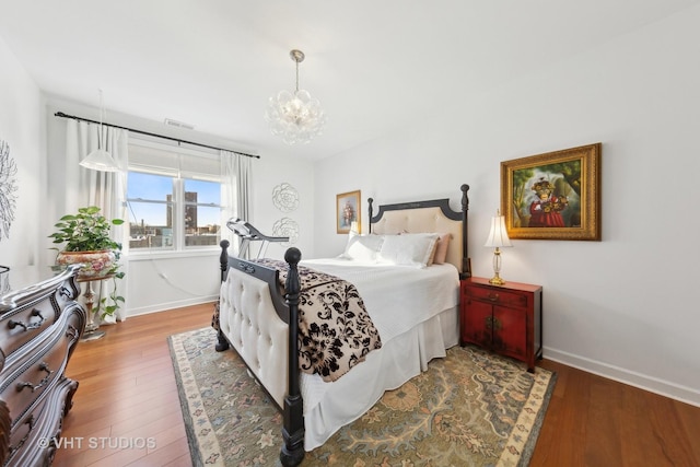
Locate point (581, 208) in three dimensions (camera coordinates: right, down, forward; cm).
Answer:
(193, -21, 208)

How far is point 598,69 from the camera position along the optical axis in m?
2.02

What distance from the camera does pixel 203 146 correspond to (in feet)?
12.6

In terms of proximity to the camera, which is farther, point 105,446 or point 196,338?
point 196,338

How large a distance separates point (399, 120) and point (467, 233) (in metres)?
1.74

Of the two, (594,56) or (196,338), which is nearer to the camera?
(594,56)

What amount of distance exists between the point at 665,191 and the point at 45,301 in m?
3.77

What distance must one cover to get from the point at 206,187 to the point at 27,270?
9.01 ft

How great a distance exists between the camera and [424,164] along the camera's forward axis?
3215mm

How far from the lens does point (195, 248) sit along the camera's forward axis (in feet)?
12.8

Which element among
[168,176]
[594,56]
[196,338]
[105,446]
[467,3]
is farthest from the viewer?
[168,176]

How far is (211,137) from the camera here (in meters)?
3.90

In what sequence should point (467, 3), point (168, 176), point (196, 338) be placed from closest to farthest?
point (467, 3)
point (196, 338)
point (168, 176)

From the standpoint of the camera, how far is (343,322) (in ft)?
4.77

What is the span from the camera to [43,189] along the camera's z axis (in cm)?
276

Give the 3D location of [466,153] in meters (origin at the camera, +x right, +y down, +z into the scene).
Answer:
(1.31, -0.90, 2.81)

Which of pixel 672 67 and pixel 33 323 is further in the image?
pixel 672 67

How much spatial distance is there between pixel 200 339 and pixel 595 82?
430cm

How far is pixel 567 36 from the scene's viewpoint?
6.31 feet

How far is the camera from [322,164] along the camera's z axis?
500 centimetres

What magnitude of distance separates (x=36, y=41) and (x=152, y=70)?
2.37 feet

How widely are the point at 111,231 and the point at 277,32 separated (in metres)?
3.06

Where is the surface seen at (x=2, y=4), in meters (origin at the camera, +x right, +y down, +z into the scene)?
(-2.29, -1.51, 1.65)
